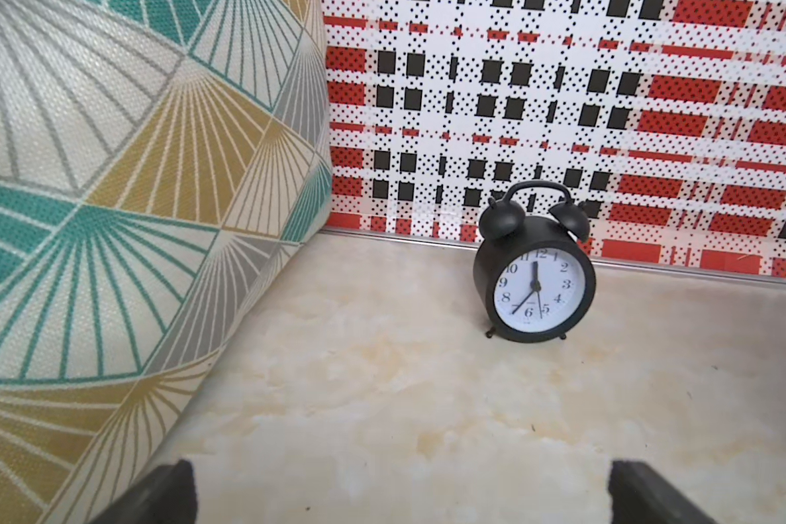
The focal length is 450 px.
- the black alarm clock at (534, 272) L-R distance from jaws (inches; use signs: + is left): -4.1
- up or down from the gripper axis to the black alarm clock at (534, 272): down
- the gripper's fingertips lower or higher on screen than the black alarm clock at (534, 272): lower
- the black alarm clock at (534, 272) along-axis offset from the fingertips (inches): 9.0
